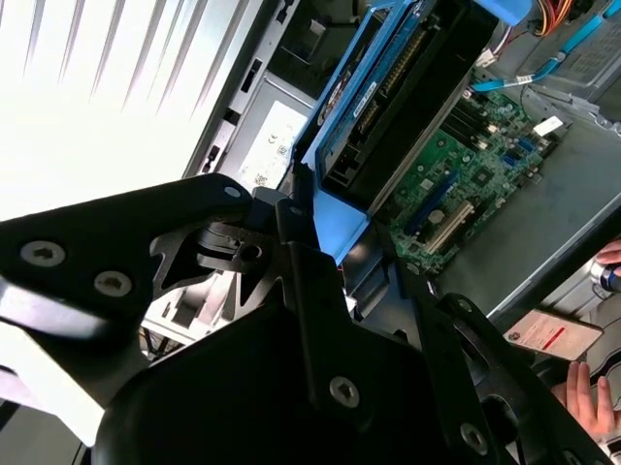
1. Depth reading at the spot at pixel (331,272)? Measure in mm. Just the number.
94
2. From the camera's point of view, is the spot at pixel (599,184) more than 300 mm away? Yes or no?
Yes.
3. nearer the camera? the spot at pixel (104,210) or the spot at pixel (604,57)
spot at pixel (104,210)
